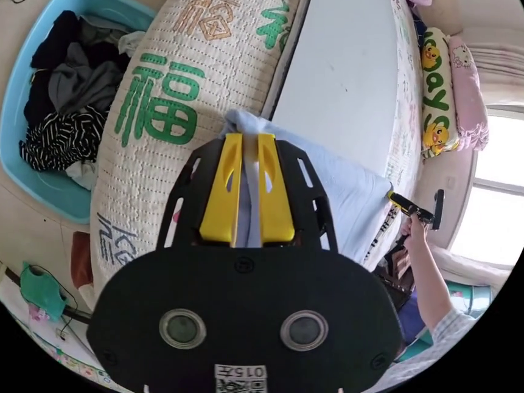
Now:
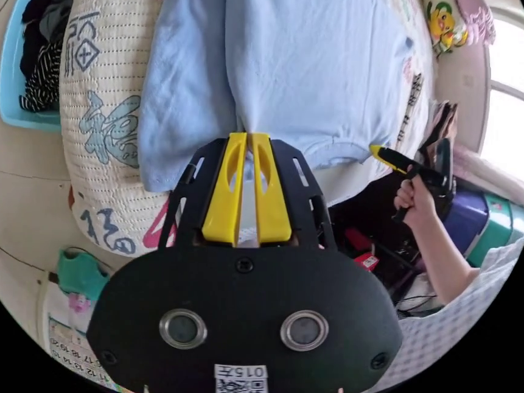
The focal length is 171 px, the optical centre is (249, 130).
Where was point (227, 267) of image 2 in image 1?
on the gripper
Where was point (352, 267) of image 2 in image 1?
on the gripper
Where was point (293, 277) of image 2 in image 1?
on the gripper
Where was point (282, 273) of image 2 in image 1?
on the gripper
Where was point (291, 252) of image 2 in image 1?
on the gripper
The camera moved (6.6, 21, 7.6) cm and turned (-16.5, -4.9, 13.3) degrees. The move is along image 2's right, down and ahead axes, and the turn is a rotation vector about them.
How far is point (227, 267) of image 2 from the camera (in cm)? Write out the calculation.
Same point in image 1: it moves with the camera, so can't triangulate
Depth ≈ 4.4 cm
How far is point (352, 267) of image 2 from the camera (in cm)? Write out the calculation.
Same point in image 1: it moves with the camera, so can't triangulate
Depth ≈ 4.2 cm
